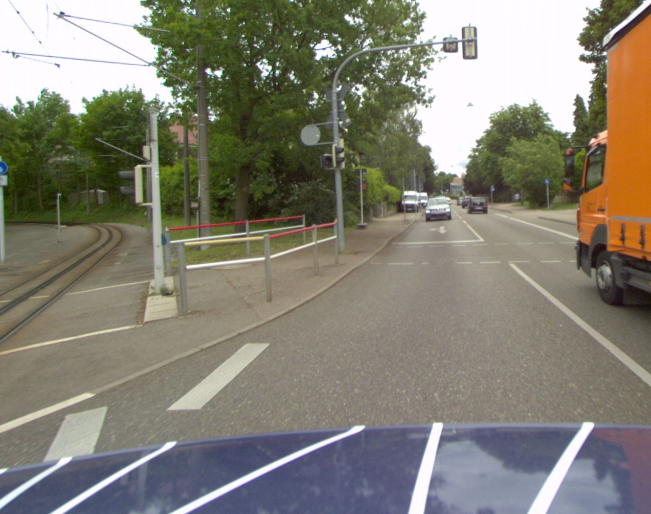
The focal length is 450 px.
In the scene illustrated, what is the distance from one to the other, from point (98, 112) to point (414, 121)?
32888 millimetres

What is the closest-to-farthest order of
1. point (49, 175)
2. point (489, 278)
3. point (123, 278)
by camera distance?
point (489, 278)
point (123, 278)
point (49, 175)

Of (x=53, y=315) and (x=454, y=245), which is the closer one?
(x=53, y=315)

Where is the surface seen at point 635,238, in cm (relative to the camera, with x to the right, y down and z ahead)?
(360, -17, 449)

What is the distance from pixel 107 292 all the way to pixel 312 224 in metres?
14.4

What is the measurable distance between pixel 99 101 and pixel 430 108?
44.2 meters

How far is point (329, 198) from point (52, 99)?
58329mm

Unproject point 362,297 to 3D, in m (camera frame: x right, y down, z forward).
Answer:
(0.70, 0.66, 7.58)

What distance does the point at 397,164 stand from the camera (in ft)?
173

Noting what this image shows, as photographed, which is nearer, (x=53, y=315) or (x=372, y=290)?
(x=372, y=290)

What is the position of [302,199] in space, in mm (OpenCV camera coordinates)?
(-951, -3192, 25248)

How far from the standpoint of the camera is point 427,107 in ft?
52.3

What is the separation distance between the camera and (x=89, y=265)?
15.9 metres

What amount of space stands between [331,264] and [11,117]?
2592 centimetres

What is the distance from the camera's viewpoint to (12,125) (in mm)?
30339

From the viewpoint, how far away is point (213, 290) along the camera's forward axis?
8943mm

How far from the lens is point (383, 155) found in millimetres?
54244

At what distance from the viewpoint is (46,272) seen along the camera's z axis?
14.9 meters

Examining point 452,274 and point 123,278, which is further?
point 123,278

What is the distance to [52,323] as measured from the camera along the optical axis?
26.5 feet

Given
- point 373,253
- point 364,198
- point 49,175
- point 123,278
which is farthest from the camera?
point 49,175

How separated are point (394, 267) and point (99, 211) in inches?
2156

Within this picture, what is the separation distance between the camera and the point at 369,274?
32.1 ft
